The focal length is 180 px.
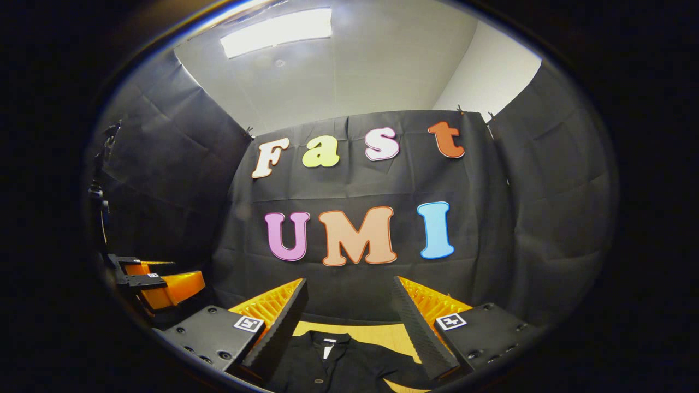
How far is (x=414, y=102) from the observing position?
193.4 centimetres

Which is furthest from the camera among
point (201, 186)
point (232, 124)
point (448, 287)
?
point (232, 124)

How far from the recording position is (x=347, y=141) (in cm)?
101.8

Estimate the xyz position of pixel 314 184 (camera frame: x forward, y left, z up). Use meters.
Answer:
(0.978, 0.176, 0.184)

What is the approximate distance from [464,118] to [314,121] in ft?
3.51

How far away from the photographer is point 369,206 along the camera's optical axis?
2.878 feet

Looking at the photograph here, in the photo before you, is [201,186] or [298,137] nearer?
[201,186]

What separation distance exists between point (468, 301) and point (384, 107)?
261.8 centimetres

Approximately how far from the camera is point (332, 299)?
0.80m

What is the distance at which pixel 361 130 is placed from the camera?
102.3cm

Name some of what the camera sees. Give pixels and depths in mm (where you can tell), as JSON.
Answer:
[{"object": "garment", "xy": [341, 363]}, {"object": "bright ceiling light", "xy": [275, 38]}, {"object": "tan table", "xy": [382, 333], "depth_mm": 588}]

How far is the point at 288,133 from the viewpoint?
1153 mm

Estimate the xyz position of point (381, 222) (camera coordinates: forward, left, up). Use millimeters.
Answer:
(840, -167, -45)

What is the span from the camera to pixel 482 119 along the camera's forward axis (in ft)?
2.75

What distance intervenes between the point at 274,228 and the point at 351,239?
17.42 inches

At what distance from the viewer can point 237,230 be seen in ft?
3.32

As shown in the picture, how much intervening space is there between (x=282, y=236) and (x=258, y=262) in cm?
23.8

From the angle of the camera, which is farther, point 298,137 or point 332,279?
point 298,137
